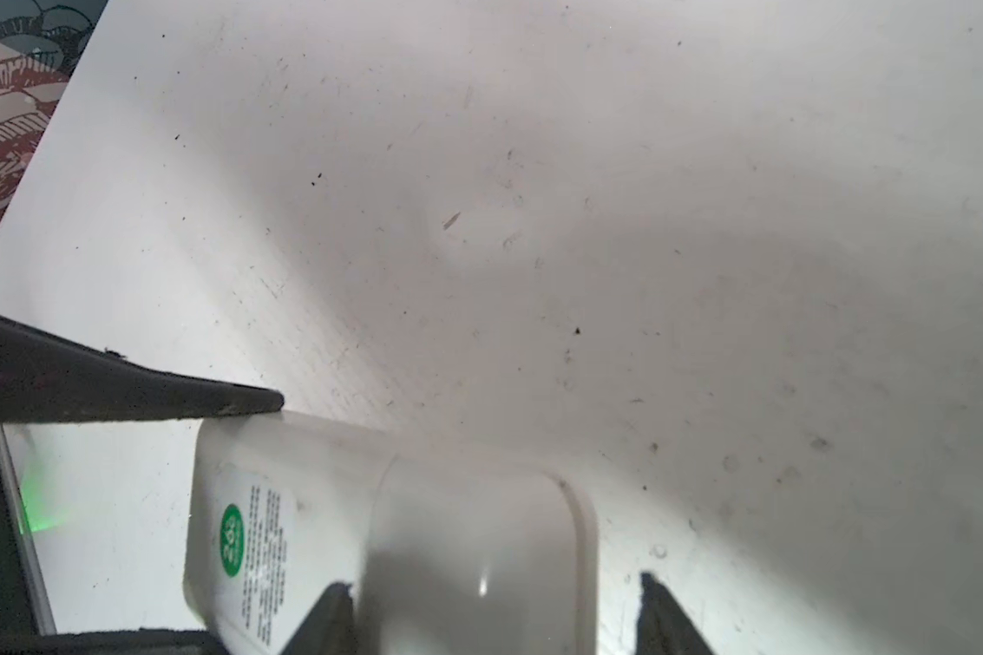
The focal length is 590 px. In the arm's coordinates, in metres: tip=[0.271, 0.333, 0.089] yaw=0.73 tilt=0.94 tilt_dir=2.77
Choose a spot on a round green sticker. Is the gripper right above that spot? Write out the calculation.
Round green sticker: pixel (232, 540)
Going straight down, the gripper lands at: (492, 611)
Error right in the picture ≈ -0.074 m
Error up in the picture ≈ 0.007 m
Picture right, in the arm's axes = (cos(yaw), sin(yaw)) = (cos(0.73), sin(0.73)) = (0.745, 0.667)
Picture up, in the arm's axes = (-sin(yaw), cos(yaw)) = (-0.667, 0.745)
Move = error right × picture right + error up × picture up = -0.074 × (0.745, 0.667) + 0.007 × (-0.667, 0.745) = (-0.060, -0.044) m
New position = tip + move = (0.271, 0.333) + (-0.060, -0.044) = (0.211, 0.289) m
Length of the move = √((-0.060)² + (-0.044)²) = 0.074 m
Lined up (within 0.02 m)? 0.074 ≥ 0.02, so no
